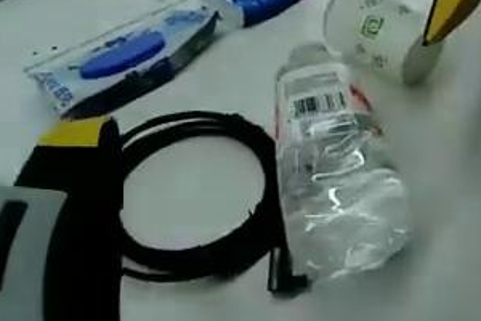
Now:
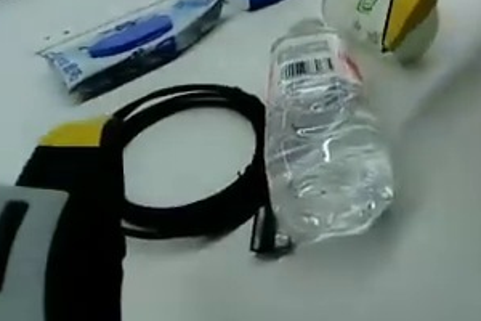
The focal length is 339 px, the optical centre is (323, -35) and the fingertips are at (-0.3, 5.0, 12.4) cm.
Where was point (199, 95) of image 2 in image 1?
[197, 123]
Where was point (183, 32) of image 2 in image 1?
[177, 53]
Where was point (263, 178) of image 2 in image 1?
[274, 216]
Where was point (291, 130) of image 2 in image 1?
[304, 170]
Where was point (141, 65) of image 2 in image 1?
[135, 87]
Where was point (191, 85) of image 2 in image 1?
[188, 113]
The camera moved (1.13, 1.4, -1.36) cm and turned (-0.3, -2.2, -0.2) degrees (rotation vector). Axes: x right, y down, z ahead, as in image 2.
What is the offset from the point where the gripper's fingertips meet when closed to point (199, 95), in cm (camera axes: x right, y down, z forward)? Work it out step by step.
In image 1: (197, 123)
Lens distortion: too large to triangulate
Depth ≈ 22.6 cm
Right of the camera ≈ -9.1 cm
Down from the camera ≈ 9.6 cm
Offset = (right, down, depth) − fingertips = (-9.1, 9.6, 22.6) − (-0.3, 5.0, 12.4) = (-8.8, 4.6, 10.2) cm
Between the fingers? no
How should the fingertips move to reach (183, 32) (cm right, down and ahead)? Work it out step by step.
In image 1: (177, 53)
Lens distortion: too large to triangulate
Depth ≈ 32.0 cm
Right of the camera ≈ -14.2 cm
Down from the camera ≈ 6.9 cm
Offset = (right, down, depth) − fingertips = (-14.2, 6.9, 32.0) − (-0.3, 5.0, 12.4) = (-13.9, 1.9, 19.6) cm
Between the fingers? no
